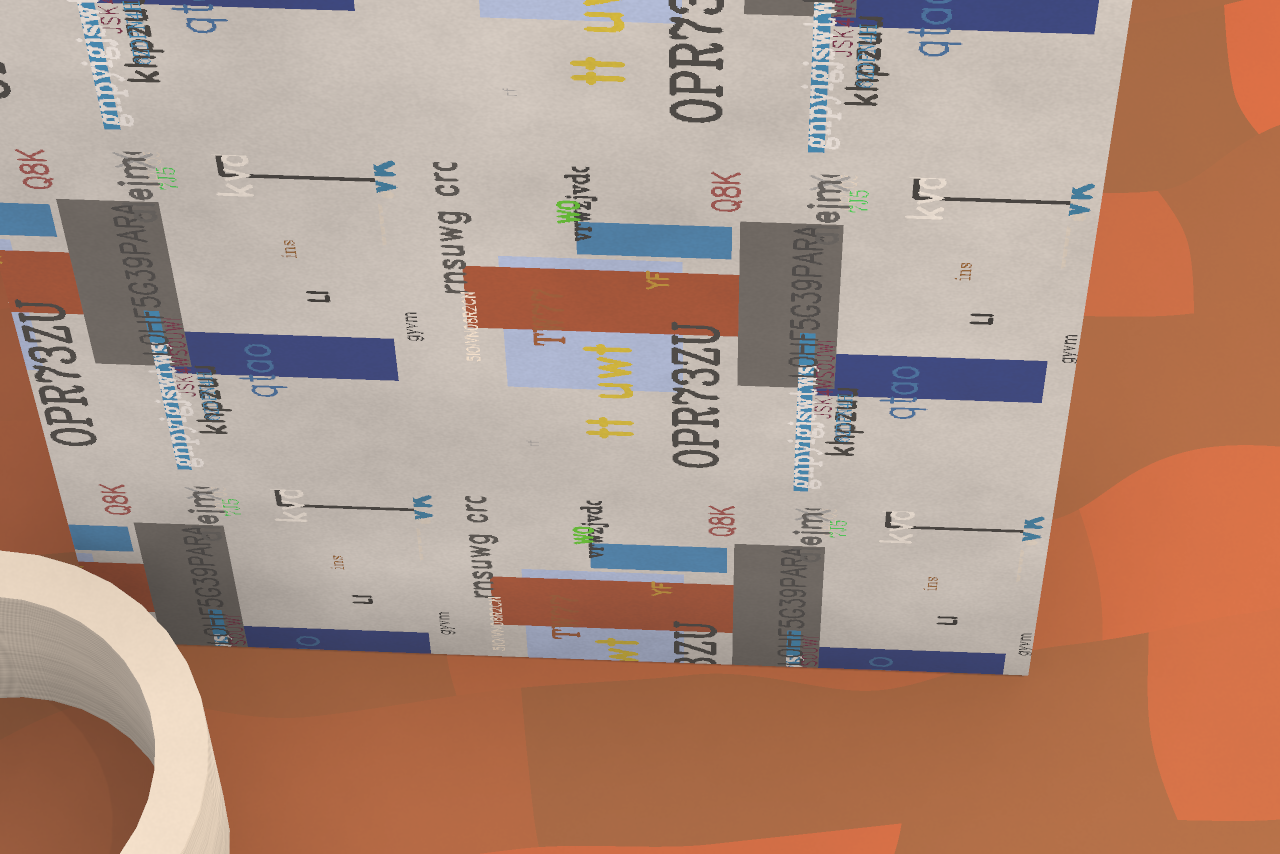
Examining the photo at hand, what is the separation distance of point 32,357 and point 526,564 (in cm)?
12.3

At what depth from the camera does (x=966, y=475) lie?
0.857 meters

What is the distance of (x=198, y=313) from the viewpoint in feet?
2.675

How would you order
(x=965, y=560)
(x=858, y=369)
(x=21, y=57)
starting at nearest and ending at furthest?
(x=21, y=57) → (x=858, y=369) → (x=965, y=560)

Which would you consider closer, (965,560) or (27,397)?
(965,560)

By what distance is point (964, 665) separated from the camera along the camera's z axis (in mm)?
931

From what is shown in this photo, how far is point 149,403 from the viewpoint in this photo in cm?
84.7

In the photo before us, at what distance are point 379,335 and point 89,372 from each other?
0.199ft

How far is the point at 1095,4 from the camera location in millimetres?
714

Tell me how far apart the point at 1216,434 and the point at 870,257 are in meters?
0.200

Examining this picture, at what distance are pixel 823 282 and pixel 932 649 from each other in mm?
152

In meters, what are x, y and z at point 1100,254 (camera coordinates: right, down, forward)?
(0.106, -0.040, 0.987)

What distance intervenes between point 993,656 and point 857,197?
185 mm

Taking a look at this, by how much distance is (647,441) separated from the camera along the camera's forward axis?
85.1cm

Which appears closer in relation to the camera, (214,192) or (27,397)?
(214,192)

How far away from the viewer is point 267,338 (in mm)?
822

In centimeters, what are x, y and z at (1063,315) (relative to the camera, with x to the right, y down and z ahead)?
(7.9, -2.1, 80.2)

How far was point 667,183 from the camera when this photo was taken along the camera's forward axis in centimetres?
76.8

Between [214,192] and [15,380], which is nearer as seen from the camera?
[214,192]

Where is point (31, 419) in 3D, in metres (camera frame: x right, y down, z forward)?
(-0.137, -0.002, 0.969)

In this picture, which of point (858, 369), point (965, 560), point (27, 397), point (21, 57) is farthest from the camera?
point (27, 397)

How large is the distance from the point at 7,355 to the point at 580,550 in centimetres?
16.2

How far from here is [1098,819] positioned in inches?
36.12
